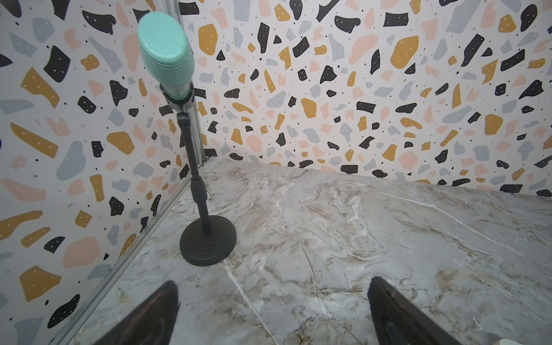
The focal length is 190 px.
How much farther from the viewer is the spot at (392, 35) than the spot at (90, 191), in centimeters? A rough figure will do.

11 centimetres.

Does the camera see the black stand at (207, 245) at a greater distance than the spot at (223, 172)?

No.

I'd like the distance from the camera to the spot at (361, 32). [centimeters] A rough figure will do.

47 centimetres.

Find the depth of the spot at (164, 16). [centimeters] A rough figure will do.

16 centimetres.

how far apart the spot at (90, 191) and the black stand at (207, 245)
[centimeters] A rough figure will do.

23 centimetres.

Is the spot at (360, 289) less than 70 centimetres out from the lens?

Yes.

